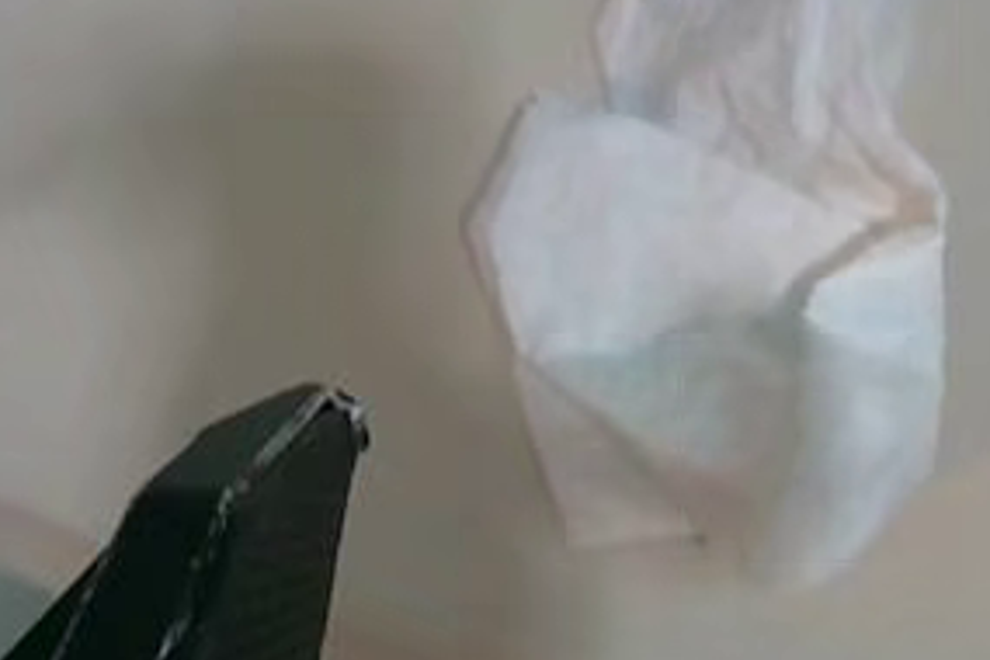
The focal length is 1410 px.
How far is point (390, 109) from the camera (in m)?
0.290
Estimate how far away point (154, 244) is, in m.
0.289
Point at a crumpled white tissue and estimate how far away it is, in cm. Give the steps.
Position in the image: (731, 317)
Edge pixels: (474, 213), (946, 213)
Size in the image = 946 - 474 = 472 px
Real size: about 9.1 cm
Distance from the camera = focal length * real size / size in the image = 1410 * 9.1 / 472 = 27.2 cm
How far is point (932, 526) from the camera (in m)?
0.246
